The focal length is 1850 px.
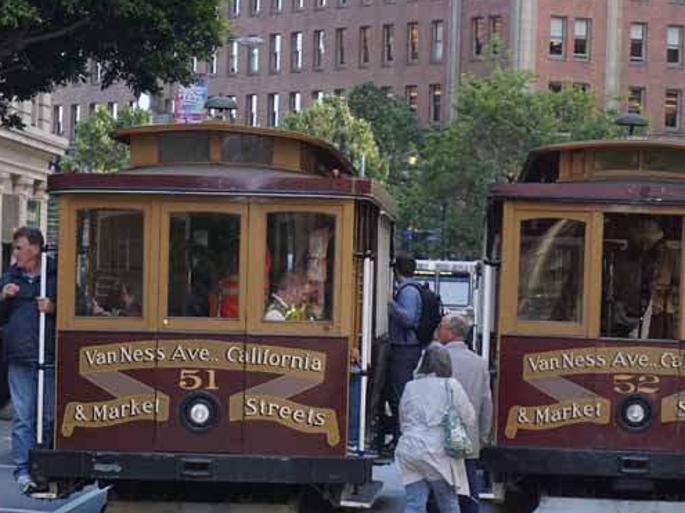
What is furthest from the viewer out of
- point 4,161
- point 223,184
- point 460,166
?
point 460,166

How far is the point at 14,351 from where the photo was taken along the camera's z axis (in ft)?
44.4

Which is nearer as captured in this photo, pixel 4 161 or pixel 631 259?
pixel 631 259

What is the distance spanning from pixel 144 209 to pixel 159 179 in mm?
245

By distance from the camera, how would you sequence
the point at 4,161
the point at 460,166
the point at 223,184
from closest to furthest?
the point at 223,184, the point at 4,161, the point at 460,166

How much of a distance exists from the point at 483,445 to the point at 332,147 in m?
2.74

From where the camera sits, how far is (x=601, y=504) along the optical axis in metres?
13.7

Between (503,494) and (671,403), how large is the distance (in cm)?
146

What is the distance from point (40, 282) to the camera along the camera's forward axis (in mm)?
13345

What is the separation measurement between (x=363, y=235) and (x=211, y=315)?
1.35 m

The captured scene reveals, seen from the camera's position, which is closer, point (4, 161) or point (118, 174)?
point (118, 174)

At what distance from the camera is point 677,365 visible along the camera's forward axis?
44.8 ft

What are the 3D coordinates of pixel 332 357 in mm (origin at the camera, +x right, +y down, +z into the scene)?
(-68, 710, 13020)

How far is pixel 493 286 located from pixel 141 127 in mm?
2931

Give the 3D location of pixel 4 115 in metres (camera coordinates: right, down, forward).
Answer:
(-5.54, -2.32, 30.54)

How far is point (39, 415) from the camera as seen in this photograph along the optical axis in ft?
43.3

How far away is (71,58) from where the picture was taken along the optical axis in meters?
28.4

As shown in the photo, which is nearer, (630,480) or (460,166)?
(630,480)

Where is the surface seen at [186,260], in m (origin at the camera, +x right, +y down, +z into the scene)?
(-1.12, 0.03, 13.24)

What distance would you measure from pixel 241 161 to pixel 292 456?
7.80 feet

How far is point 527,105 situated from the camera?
70374 millimetres

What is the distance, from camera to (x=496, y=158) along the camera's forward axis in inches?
2815

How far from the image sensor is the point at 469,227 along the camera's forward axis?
2800 inches
